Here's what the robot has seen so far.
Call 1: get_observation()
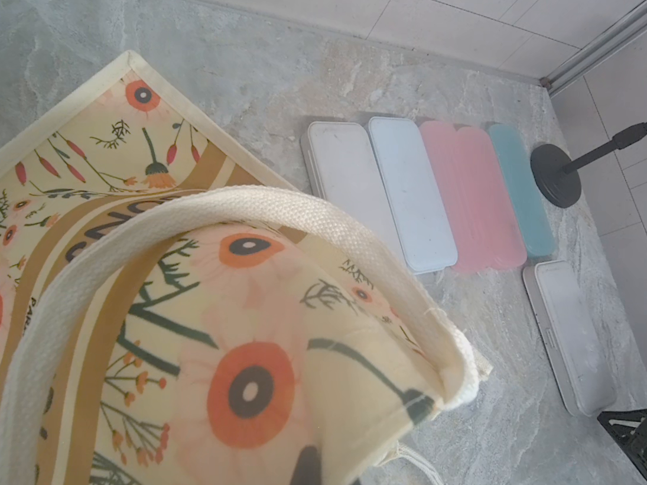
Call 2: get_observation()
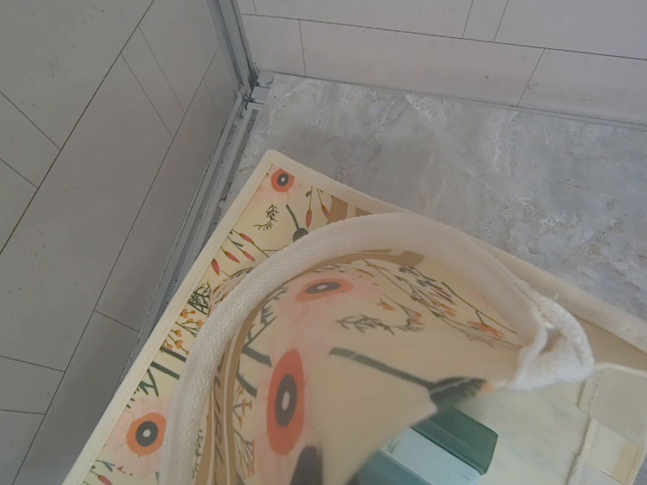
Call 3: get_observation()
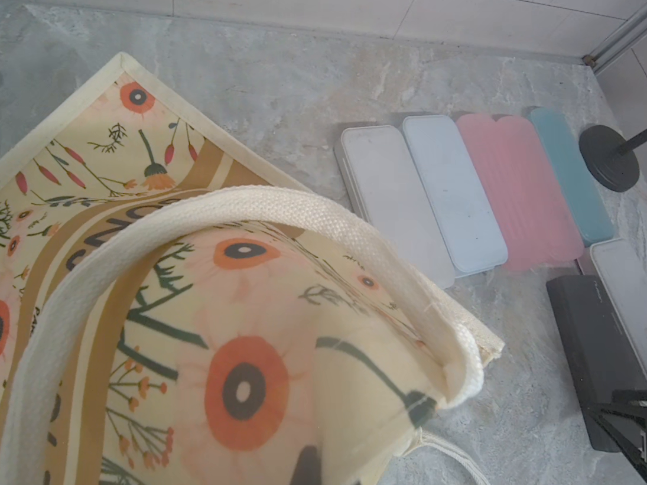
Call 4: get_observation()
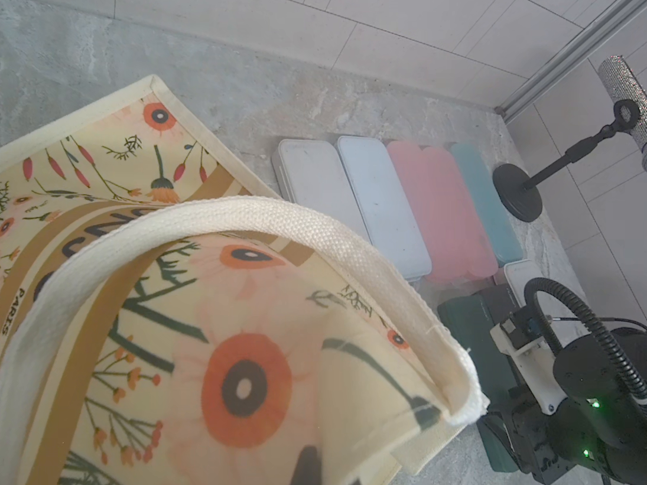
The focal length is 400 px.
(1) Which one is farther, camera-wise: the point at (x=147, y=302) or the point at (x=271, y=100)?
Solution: the point at (x=271, y=100)
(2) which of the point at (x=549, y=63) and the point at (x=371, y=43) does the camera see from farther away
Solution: the point at (x=549, y=63)
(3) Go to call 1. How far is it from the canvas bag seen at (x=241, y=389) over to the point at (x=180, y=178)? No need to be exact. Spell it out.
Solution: two hundred eighty-nine millimetres
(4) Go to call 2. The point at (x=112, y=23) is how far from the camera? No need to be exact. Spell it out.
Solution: three hundred fifty-four millimetres
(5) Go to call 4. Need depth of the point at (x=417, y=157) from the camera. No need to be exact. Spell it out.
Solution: six hundred twenty-two millimetres
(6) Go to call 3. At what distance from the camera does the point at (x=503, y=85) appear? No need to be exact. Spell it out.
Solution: six hundred thirty-nine millimetres
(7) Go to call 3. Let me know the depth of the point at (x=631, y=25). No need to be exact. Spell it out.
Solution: six hundred ninety-six millimetres
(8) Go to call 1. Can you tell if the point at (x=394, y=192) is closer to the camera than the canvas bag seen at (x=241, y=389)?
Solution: no
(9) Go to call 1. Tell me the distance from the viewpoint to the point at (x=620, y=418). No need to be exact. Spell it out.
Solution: five hundred nineteen millimetres
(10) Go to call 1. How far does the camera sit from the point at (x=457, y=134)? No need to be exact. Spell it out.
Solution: six hundred eight millimetres
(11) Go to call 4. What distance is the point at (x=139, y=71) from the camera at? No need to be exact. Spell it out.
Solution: four hundred fifty-seven millimetres
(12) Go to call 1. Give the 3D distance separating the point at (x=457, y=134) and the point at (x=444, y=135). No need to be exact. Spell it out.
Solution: twenty-nine millimetres
